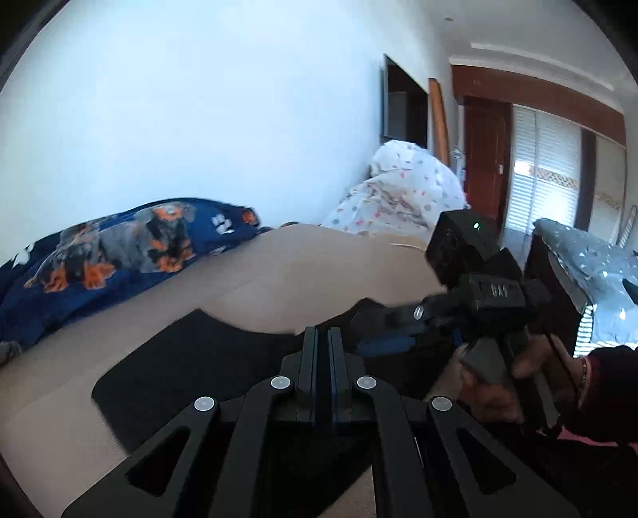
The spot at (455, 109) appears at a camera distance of 303 cm.
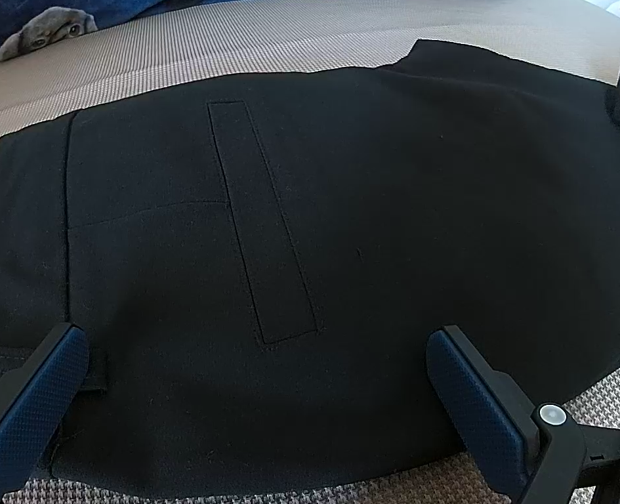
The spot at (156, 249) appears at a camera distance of 13 cm.
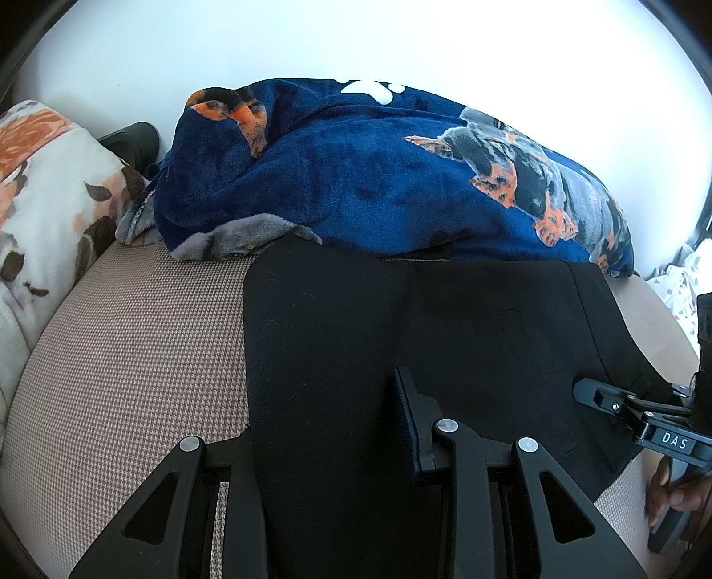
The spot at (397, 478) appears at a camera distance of 10 cm.
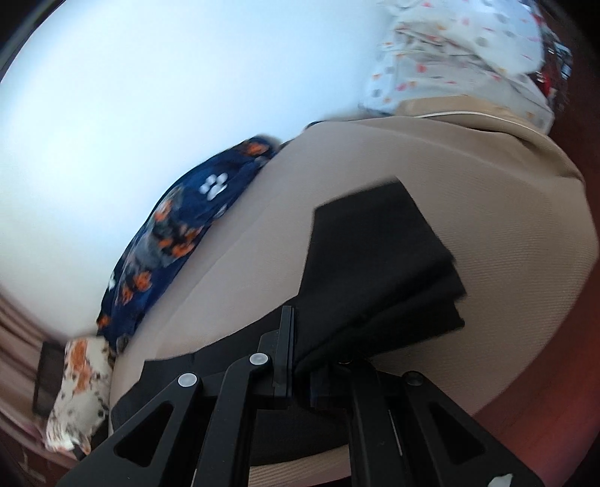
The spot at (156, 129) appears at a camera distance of 51 cm.
